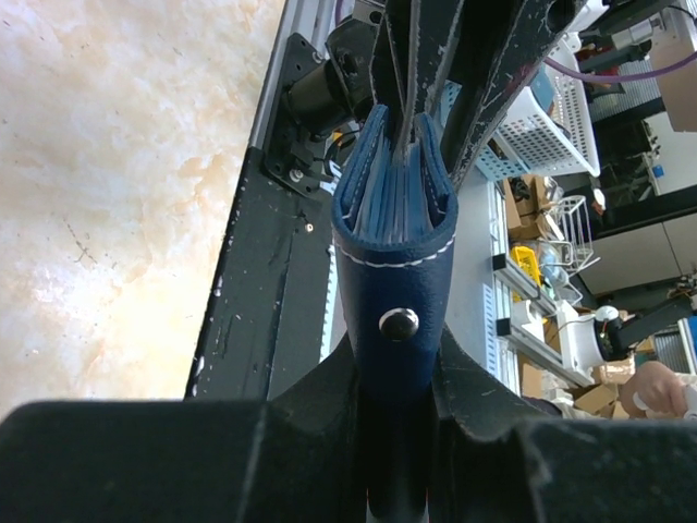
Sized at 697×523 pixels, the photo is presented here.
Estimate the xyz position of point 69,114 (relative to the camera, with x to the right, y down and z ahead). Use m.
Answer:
(-0.184, -0.097, 0.333)

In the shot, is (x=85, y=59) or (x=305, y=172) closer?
(x=85, y=59)

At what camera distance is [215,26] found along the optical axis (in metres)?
0.458

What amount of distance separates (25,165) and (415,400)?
12.12 inches

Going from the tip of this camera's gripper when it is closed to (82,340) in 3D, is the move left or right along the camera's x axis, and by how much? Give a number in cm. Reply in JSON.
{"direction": "left", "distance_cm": 17.7}

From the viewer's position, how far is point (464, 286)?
71.6 centimetres

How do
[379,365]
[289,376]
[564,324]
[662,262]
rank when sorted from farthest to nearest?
[662,262] → [564,324] → [289,376] → [379,365]

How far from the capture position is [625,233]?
4140 millimetres

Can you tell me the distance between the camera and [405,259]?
0.240ft

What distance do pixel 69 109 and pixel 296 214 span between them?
20.0 cm

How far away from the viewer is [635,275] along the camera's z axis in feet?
14.302

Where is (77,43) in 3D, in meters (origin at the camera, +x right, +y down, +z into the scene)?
(-0.188, -0.153, 0.350)

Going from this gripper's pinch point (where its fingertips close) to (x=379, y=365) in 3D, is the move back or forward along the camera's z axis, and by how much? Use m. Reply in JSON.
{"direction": "back", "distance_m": 0.060}

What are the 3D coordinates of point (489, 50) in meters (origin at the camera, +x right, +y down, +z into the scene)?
(0.044, -0.065, 0.141)

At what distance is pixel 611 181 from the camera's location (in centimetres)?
497.1

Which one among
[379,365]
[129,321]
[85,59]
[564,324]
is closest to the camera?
[379,365]

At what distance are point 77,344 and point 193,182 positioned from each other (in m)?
0.152

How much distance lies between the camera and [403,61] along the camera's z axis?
0.541ft

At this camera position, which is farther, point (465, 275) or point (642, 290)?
point (642, 290)

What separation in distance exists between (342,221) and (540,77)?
2.976 ft

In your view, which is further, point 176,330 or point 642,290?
point 642,290

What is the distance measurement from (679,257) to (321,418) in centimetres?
505.4

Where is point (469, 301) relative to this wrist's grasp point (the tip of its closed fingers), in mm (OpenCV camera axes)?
(173, 43, 569)

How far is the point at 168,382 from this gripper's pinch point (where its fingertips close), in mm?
242

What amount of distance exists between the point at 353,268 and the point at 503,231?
2.929ft

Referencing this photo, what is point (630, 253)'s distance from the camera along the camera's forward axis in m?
4.249

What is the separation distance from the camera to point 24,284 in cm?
28.9
